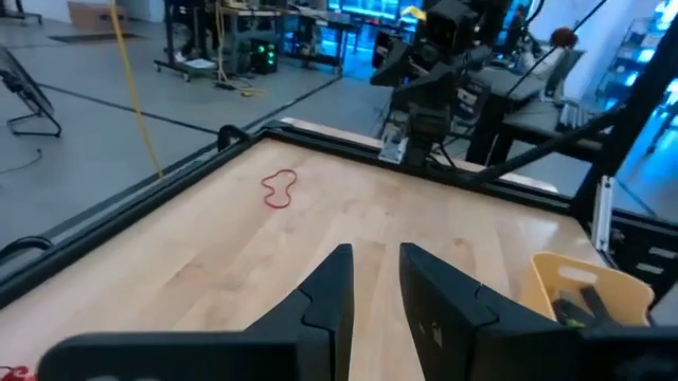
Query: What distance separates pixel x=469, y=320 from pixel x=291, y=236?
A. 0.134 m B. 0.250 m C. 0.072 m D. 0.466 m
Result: D. 0.466 m
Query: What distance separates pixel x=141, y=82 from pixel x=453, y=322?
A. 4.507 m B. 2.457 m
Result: A. 4.507 m
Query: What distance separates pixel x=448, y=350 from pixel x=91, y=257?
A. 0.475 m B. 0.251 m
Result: A. 0.475 m
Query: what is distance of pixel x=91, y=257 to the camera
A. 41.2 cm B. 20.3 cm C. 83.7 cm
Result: A. 41.2 cm
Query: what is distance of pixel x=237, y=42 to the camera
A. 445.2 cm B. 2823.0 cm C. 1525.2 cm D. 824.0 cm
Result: A. 445.2 cm
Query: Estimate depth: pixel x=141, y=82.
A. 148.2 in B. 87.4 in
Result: A. 148.2 in
